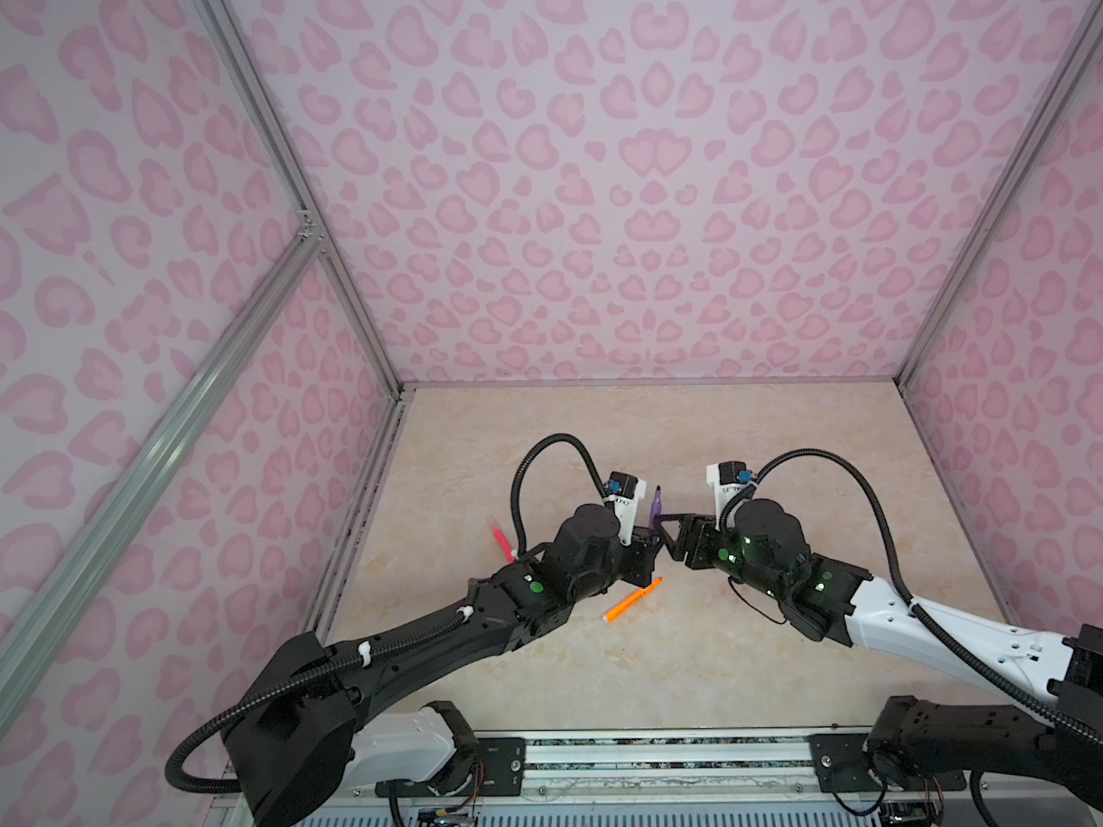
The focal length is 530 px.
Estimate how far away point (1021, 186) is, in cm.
88.7
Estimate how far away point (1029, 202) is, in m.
0.881
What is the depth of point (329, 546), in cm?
102.3
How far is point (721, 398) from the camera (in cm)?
120.9
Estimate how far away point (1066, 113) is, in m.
0.799
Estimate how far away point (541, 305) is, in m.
1.114
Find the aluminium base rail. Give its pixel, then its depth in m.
(559, 766), 0.761 m
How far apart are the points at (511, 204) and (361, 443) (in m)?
0.599
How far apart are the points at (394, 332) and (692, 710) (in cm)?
93.6
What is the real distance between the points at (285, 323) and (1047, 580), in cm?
133.4
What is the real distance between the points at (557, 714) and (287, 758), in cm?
46.3
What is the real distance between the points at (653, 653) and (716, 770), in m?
0.180
